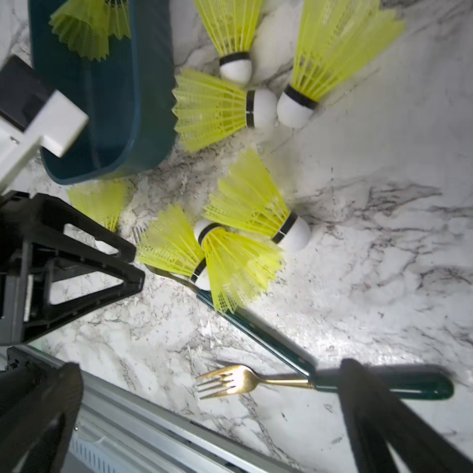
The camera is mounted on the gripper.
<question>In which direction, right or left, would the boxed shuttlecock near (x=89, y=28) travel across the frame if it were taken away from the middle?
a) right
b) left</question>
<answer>b</answer>
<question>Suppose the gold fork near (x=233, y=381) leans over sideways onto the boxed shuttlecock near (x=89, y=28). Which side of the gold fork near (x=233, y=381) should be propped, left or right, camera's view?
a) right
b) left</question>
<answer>b</answer>
